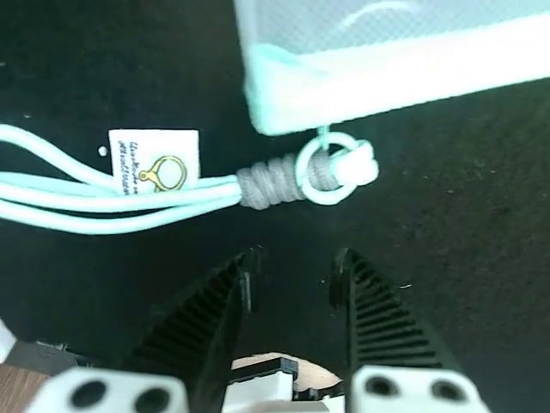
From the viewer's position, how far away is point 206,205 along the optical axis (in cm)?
14.5

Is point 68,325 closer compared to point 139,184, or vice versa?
point 139,184

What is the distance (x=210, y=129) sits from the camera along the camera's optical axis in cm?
13.3

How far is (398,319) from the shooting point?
97 millimetres

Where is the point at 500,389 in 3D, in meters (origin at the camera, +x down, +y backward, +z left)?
(0.121, -0.258, -0.144)

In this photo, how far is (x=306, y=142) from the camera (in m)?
0.14

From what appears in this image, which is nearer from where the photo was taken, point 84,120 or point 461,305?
point 84,120

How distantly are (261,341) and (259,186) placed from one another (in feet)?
0.38

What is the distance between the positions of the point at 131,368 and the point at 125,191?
0.08 meters

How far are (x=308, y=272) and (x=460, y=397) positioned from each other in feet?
0.36

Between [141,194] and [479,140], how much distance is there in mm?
123

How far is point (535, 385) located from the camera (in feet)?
0.84

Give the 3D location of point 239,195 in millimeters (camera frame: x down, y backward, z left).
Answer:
(-4, -142, 17)

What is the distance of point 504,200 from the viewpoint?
153 millimetres

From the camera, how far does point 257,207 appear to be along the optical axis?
0.15 m

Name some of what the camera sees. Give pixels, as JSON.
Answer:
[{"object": "pouch", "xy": [387, 60]}]

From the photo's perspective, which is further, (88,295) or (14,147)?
(88,295)

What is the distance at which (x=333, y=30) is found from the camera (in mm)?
111
